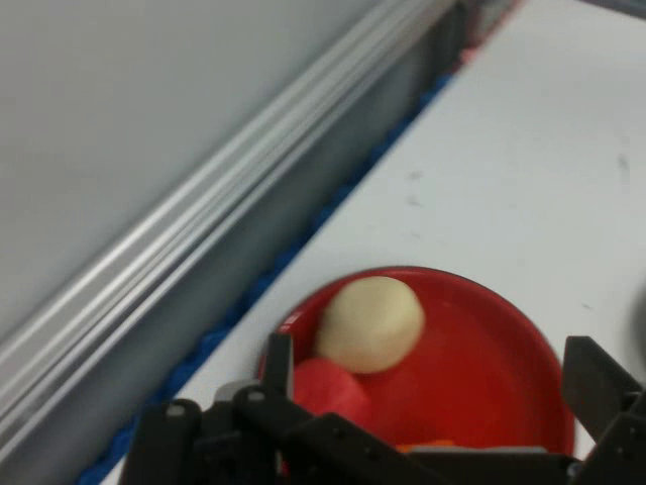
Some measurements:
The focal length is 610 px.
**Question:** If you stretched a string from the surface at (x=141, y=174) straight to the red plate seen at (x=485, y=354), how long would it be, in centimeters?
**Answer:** The distance is about 33.3 centimeters.

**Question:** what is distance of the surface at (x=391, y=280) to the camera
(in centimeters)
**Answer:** I'd estimate 51.1 centimeters.

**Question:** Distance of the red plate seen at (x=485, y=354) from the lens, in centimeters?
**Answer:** About 51.7 centimeters.

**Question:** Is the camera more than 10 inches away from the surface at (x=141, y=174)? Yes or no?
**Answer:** Yes.

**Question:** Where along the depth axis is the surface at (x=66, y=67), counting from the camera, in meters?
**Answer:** 0.423 meters, roughly.

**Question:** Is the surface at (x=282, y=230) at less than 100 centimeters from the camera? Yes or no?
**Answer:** Yes.

